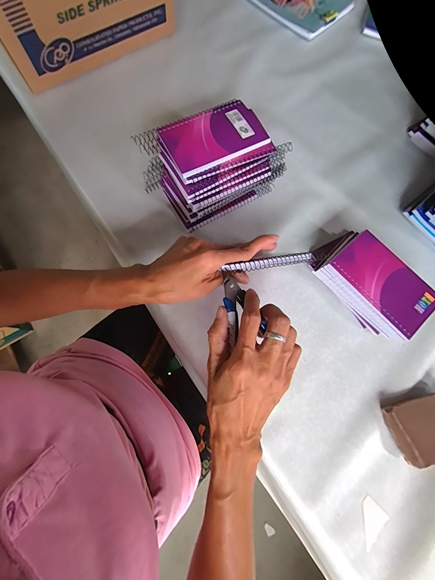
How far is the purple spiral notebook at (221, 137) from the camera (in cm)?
34.4
